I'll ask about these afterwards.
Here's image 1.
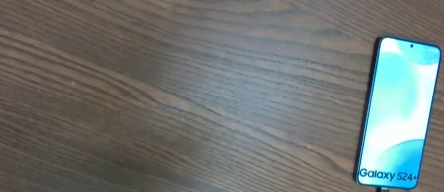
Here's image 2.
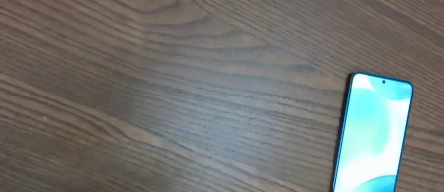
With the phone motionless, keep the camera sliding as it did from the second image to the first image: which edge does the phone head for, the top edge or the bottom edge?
the top edge
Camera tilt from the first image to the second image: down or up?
up
